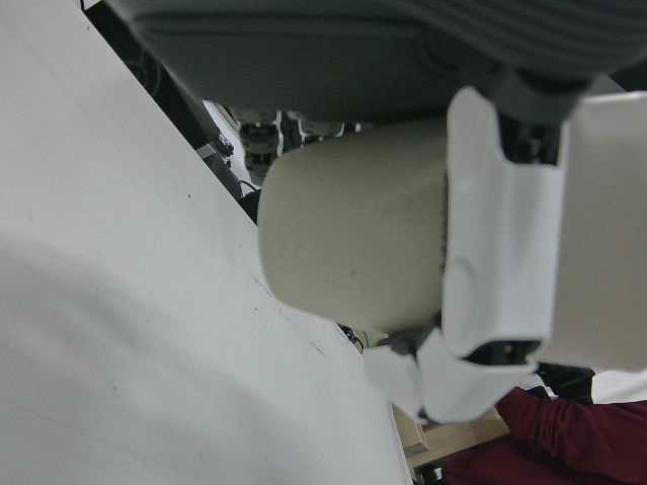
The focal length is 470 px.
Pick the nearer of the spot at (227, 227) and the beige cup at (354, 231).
The closer one is the beige cup at (354, 231).
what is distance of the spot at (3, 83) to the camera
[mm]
Roughly 312 mm from the viewpoint.
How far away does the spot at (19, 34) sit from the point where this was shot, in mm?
About 351 mm from the camera.
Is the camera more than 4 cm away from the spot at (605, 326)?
yes
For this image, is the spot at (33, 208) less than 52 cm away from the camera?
yes
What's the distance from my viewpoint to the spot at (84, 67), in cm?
Looks like 42.0 cm.
